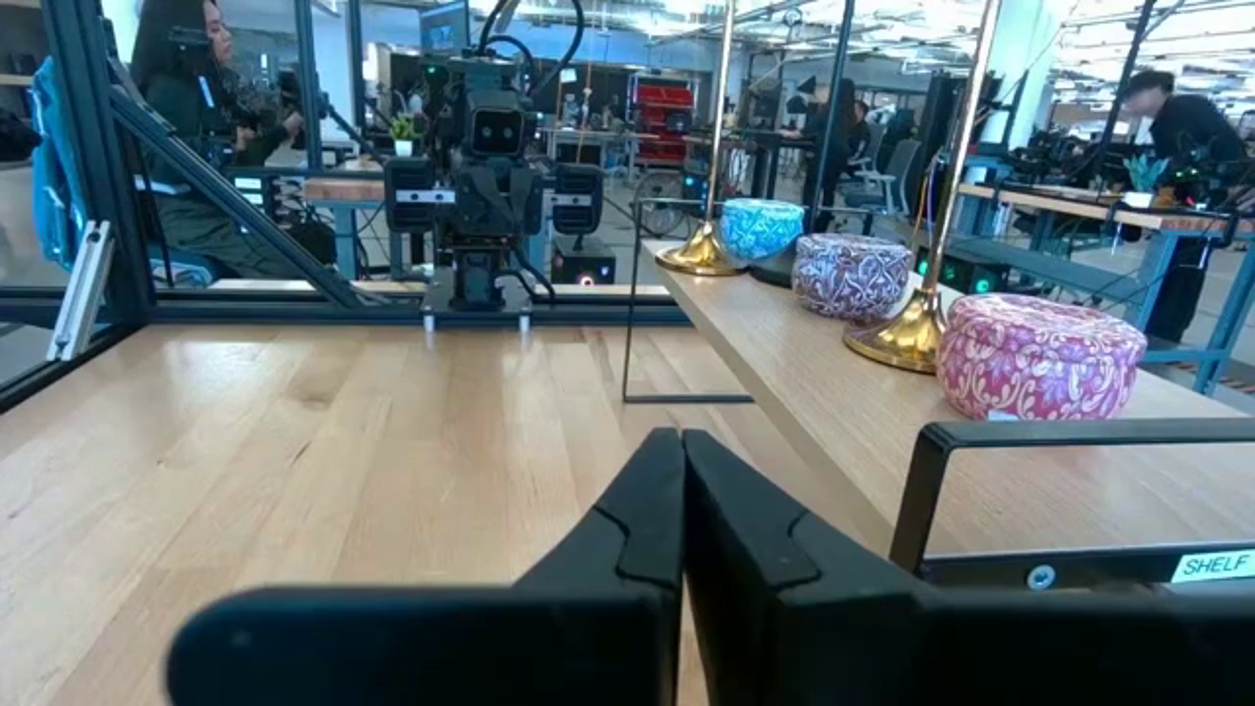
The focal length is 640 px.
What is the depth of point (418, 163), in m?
0.559
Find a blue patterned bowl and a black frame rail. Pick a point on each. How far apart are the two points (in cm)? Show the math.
Blue patterned bowl: at (759, 224), depth ≈ 45.3 cm
Black frame rail: at (1044, 569), depth ≈ 15.8 cm
Difference across the image ≈ 14.5 cm
Depth difference = 45.3 − 15.8 = 29.5 cm
Total distance = √(difference across the image² + depth difference²) = √(14.5² + 29.5²) = 32.9 cm
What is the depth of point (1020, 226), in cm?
356.1
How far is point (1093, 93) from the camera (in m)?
3.572
